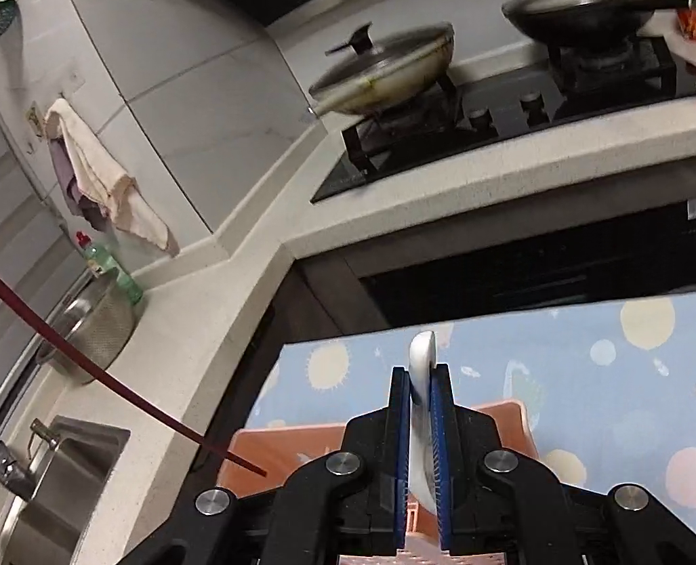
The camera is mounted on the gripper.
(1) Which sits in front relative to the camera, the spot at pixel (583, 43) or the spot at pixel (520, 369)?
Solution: spot at pixel (520, 369)
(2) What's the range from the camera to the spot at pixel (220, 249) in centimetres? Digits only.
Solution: 77.1
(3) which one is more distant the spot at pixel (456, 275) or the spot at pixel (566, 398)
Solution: spot at pixel (456, 275)
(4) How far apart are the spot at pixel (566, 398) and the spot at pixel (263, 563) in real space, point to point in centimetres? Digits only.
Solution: 32.2
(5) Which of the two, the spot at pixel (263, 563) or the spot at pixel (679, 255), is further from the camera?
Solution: spot at pixel (679, 255)
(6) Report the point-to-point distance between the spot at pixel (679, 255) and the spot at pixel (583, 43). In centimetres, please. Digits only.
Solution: 40.7
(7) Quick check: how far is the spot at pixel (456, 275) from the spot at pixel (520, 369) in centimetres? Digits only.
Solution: 33.6
